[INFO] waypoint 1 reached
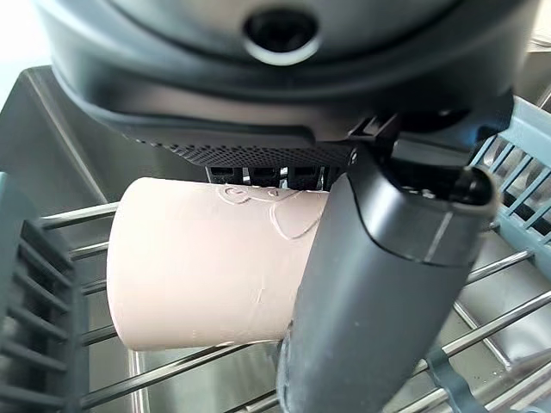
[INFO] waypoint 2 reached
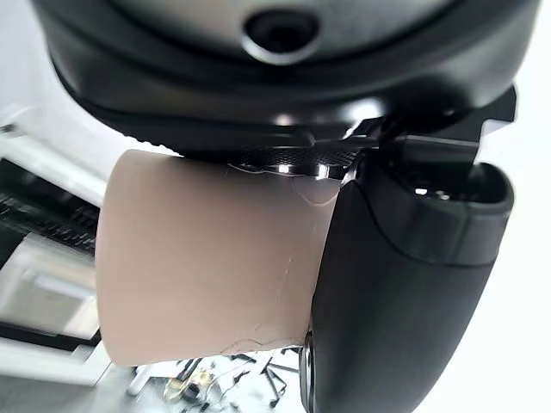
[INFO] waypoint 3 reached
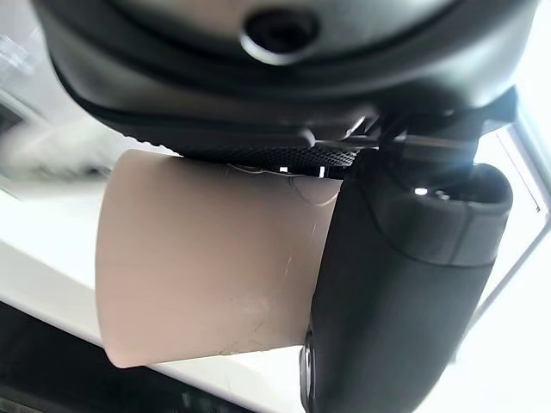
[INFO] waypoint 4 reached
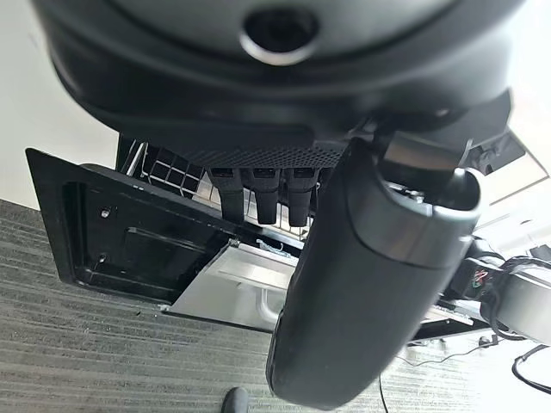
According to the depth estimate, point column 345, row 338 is 7 centimeters from the camera.
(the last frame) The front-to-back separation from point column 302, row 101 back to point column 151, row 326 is 61 centimeters.
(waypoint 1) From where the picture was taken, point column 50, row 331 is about 13 centimeters away.
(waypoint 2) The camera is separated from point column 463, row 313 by 6 centimeters.
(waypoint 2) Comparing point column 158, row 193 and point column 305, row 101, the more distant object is point column 158, row 193.
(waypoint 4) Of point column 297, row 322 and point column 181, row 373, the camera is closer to point column 297, row 322.
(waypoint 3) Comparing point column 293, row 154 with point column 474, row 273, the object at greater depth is point column 293, row 154.
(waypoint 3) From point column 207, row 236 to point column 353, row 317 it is 5 centimeters.
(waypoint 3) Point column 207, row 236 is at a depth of 8 centimeters.
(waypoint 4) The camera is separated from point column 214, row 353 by 71 centimeters.
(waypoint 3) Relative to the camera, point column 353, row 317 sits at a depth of 7 centimeters.
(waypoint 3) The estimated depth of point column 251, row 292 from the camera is 9 centimeters.
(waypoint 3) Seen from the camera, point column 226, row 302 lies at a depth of 8 centimeters.
